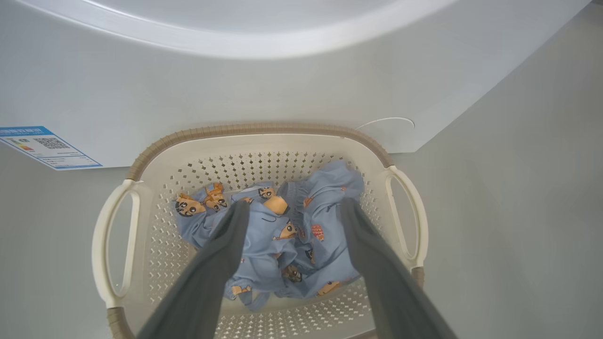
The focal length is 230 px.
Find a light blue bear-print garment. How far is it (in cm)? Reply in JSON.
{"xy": [313, 196], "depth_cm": 27.0}
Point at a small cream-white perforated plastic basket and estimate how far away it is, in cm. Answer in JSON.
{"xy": [237, 154], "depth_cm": 29.6}
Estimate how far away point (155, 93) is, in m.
0.211
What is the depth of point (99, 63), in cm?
17.3
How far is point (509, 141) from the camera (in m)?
0.496
